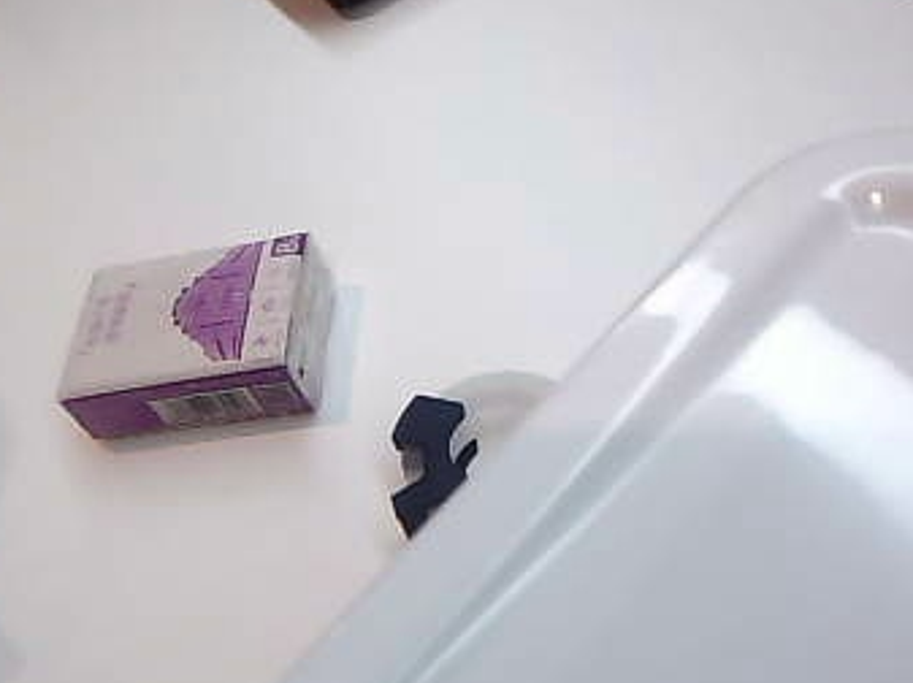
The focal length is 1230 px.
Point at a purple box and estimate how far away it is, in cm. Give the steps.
Location: (204, 340)
Endpoints: (68, 356), (328, 319)
Apparent size = sqrt((328 - 68)^2 + (356 - 319)^2) = 263 px
Physical size: about 7.8 cm
Distance from the camera = focal length * physical size / apparent size = 1230 * 7.8 / 263 = 36.5 cm
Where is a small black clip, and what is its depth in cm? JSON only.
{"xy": [426, 429], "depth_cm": 31.6}
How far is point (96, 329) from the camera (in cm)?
37.1
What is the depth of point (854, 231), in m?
0.329
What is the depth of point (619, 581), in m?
0.284
